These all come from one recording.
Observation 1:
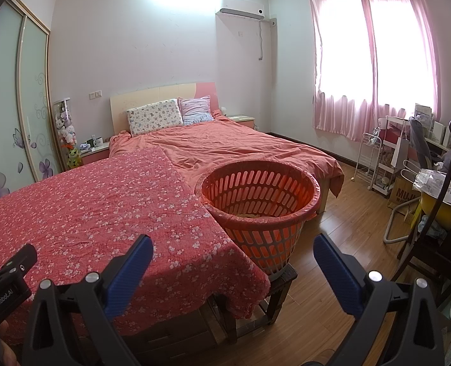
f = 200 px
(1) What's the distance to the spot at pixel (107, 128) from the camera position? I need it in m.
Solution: Depth: 2.21 m.
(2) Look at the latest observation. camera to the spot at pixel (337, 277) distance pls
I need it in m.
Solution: It's roughly 0.08 m from the lens.
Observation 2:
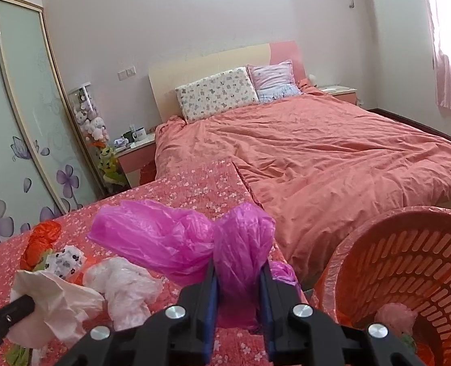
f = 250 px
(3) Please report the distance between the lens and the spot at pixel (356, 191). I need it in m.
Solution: Maybe 0.70 m.
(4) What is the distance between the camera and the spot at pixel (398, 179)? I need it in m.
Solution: It's 0.69 m away.
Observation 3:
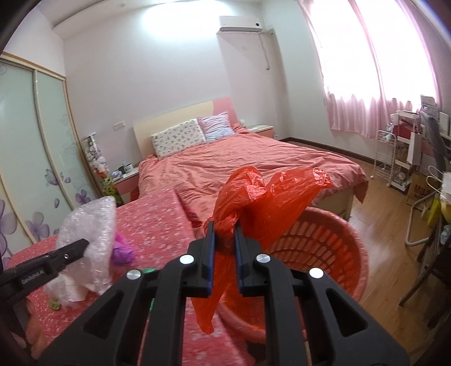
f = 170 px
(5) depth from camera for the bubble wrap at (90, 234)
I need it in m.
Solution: Around 0.15 m.
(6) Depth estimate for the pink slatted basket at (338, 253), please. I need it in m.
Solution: 0.28 m or so.
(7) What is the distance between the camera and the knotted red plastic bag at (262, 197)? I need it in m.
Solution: Somewhere near 0.12 m.
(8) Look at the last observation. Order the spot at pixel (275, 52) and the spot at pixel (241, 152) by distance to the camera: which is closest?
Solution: The nearer one is the spot at pixel (241, 152).
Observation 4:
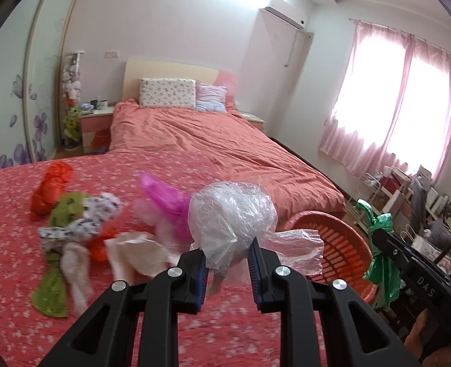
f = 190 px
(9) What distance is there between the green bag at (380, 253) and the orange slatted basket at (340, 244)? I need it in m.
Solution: Close to 0.35 m.
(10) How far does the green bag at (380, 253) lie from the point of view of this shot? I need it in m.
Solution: 0.15 m from the camera.
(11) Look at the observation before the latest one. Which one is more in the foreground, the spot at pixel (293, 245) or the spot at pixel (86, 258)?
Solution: Looks like the spot at pixel (86, 258).
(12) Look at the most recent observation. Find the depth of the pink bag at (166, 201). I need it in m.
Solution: 0.22 m, roughly.
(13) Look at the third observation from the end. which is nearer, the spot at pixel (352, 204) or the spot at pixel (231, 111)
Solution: Going with the spot at pixel (352, 204).
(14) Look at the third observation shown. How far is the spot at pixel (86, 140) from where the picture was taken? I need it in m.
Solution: It's about 1.79 m away.
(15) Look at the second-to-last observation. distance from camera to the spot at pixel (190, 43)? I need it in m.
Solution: Estimated at 1.97 m.
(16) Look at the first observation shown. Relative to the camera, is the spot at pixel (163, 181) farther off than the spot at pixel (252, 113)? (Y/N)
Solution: N
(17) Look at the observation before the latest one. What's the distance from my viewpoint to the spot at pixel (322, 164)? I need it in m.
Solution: Close to 1.02 m.
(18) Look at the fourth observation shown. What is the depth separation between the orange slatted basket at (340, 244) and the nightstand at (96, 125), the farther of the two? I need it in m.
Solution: The nightstand at (96, 125) is farther by 1.15 m.
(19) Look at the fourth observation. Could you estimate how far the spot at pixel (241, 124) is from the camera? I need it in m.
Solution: Approximately 2.01 m.
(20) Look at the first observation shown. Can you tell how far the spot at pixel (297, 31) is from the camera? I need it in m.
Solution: 2.24 m.
